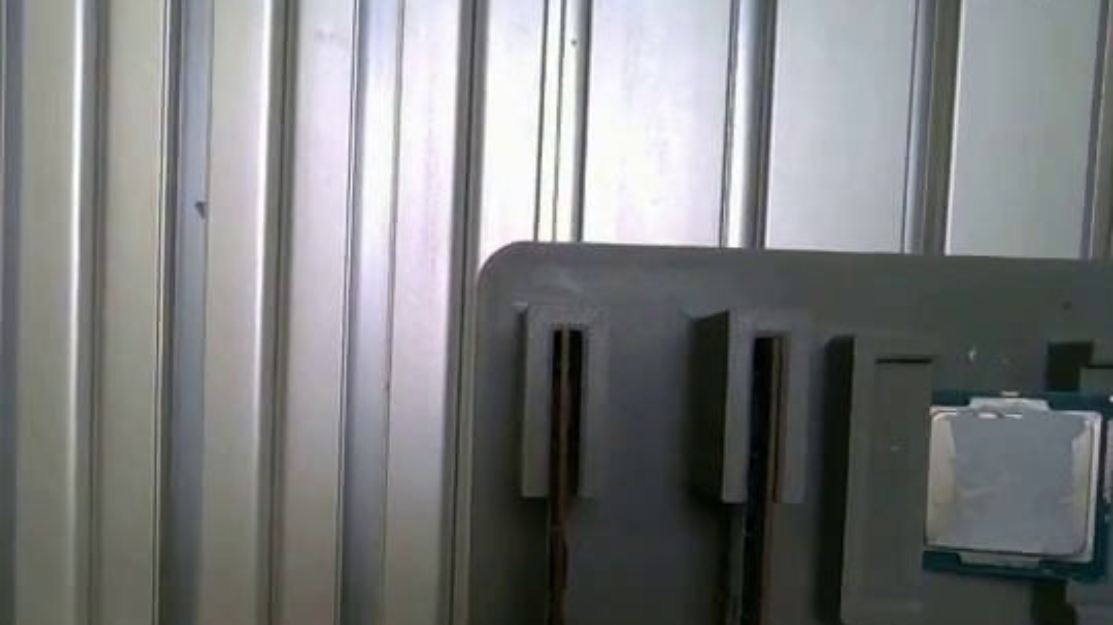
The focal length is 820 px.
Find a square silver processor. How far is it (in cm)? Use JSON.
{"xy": [1017, 463], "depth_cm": 15.8}
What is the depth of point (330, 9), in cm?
16.9
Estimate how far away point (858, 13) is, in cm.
17.0
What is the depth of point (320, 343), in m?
0.17
